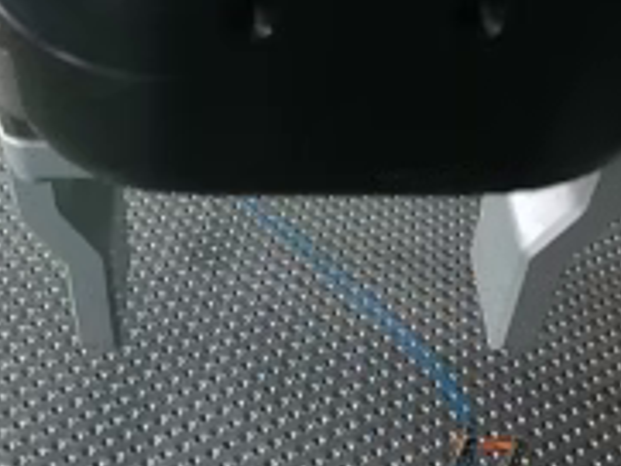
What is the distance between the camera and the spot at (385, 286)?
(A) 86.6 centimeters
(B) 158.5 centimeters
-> A
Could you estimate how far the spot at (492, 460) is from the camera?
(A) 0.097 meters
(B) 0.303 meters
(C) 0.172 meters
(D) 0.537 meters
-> D
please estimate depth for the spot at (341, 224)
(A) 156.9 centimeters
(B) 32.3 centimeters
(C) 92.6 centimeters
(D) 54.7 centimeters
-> C
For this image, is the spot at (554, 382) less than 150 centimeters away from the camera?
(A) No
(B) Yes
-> B
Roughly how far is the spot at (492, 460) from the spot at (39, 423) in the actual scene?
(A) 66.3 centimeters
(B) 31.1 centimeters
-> B
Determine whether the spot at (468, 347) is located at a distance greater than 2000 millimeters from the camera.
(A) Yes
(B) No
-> B
